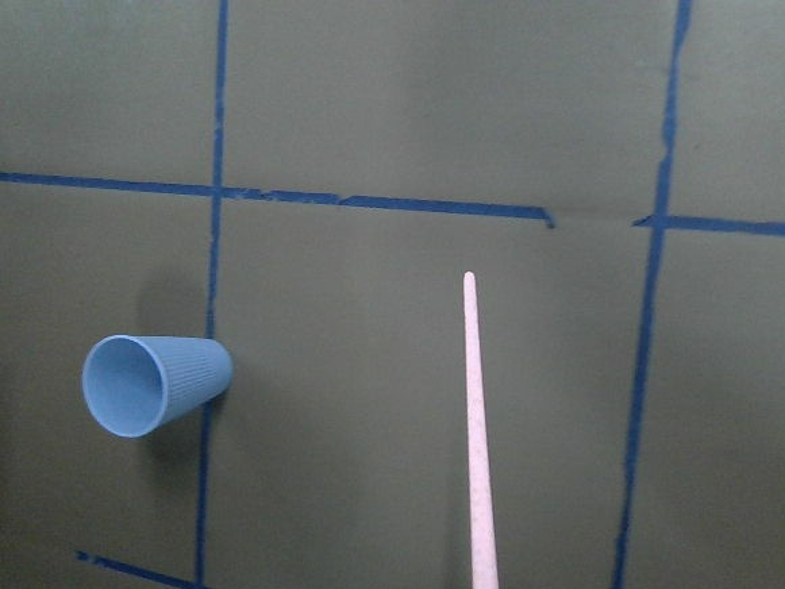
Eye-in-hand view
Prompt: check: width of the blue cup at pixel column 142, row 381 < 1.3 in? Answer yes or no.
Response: No

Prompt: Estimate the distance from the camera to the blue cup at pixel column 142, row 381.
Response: 21.9 in

